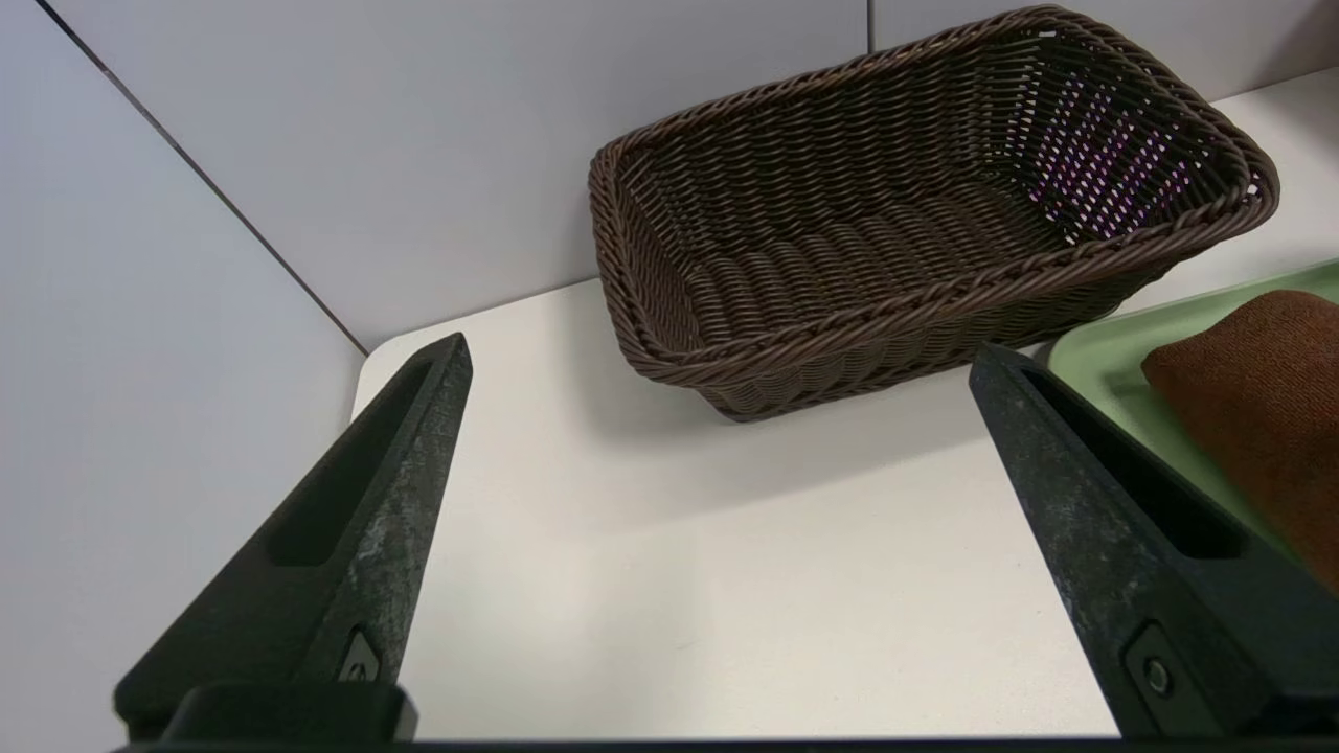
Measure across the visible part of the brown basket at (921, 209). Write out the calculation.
Actual size ~ 29.8 cm
Edges: (606, 302), (1225, 116)
Size in the image = sqrt((1225 - 606)**2 + (302 - 116)**2) = 646 px
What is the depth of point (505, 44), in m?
0.369
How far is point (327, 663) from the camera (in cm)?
6.5
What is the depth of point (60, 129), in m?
0.317
